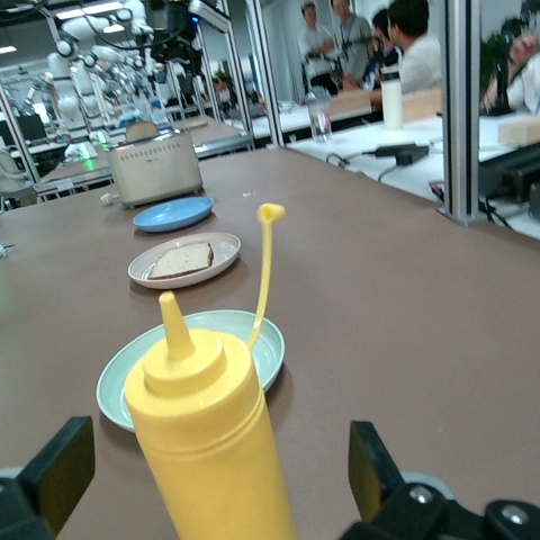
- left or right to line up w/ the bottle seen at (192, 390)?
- For the bottle seen at (192, 390), it's left.
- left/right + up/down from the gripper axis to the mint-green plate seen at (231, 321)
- You'd move 1.4 cm to the left and 4.2 cm down.
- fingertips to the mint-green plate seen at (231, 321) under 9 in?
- No.
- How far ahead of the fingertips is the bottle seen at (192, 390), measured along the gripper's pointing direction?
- About 1.8 cm.
